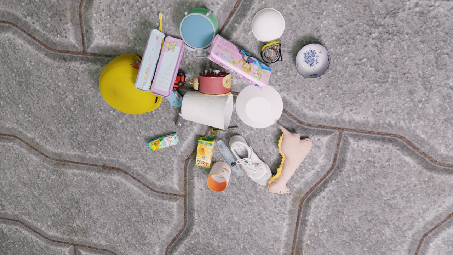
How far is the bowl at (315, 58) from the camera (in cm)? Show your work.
Edges: (295, 60), (330, 60)
Real size ~ 11.7 cm
Size in pixels = 330 - 295 = 35 px
Focal length ~ 320 px
Distance from the camera = focal length * real size / size in pixels = 320 * 11.7 / 35 = 107.0 cm
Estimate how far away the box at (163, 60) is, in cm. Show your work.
Edges: (170, 36), (153, 94)
Real size ~ 20.9 cm
Size in pixels = sqrt((170 - 153)**2 + (94 - 36)**2) = 60 px
Distance from the camera = focal length * real size / size in pixels = 320 * 20.9 / 60 = 111.5 cm
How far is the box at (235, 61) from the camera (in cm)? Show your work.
Edges: (210, 45), (268, 81)
Real size ~ 23.1 cm
Size in pixels = sqrt((268 - 210)**2 + (81 - 45)**2) = 68 px
Distance from the camera = focal length * real size / size in pixels = 320 * 23.1 / 68 = 108.7 cm
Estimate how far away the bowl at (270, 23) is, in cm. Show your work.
Edges: (268, 7), (268, 42)
Real size ~ 11.4 cm
Size in pixels = 42 - 7 = 35 px
Distance from the camera = focal length * real size / size in pixels = 320 * 11.4 / 35 = 104.2 cm
